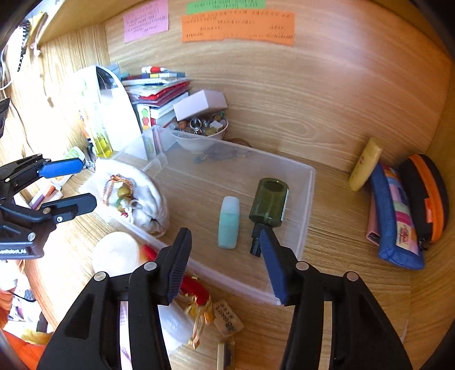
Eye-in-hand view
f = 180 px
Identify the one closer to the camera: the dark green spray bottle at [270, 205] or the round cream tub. The round cream tub.
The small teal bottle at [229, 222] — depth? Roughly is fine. ~22 cm.
